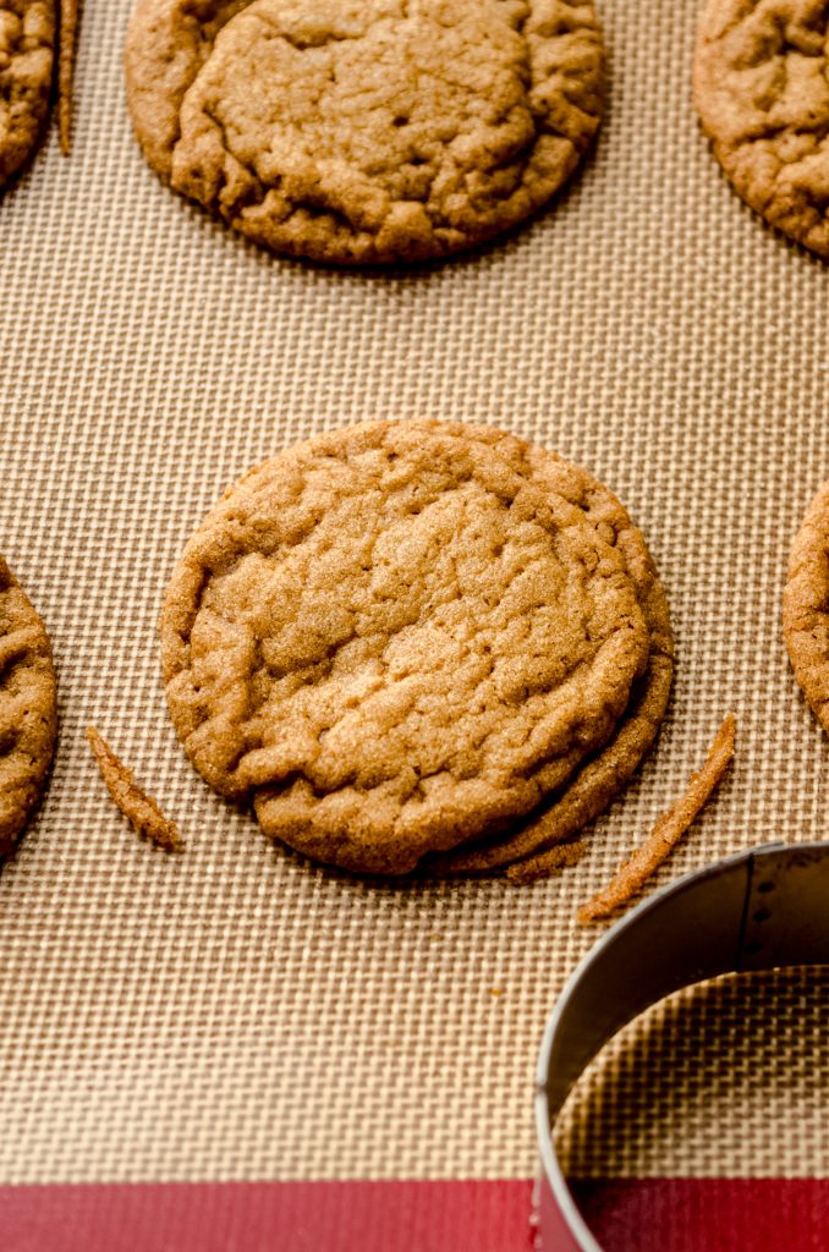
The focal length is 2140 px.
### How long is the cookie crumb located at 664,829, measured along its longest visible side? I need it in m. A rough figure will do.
Around 0.04 m long.

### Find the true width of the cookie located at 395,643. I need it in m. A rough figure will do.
Around 0.07 m, I'd say.

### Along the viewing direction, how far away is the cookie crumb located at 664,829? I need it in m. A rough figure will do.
0.32 m or so.

